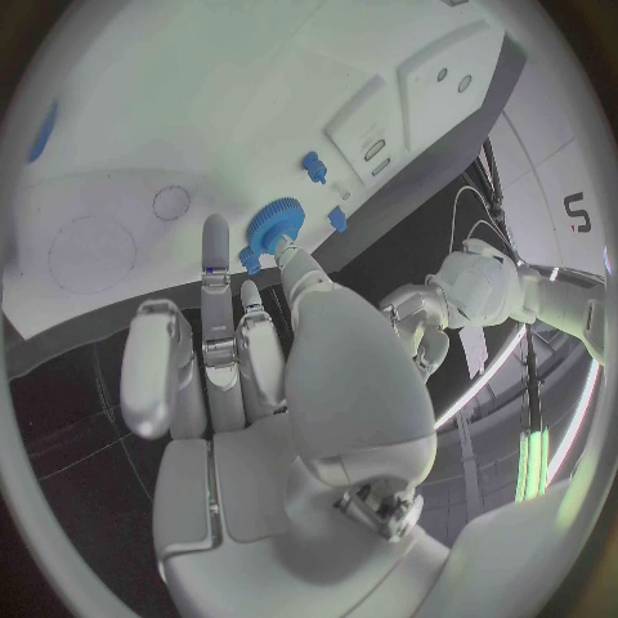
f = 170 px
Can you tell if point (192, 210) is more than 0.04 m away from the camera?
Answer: yep
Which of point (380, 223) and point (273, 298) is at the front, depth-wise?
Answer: point (380, 223)
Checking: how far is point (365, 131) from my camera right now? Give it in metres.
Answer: 0.106
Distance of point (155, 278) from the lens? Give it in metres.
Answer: 0.117
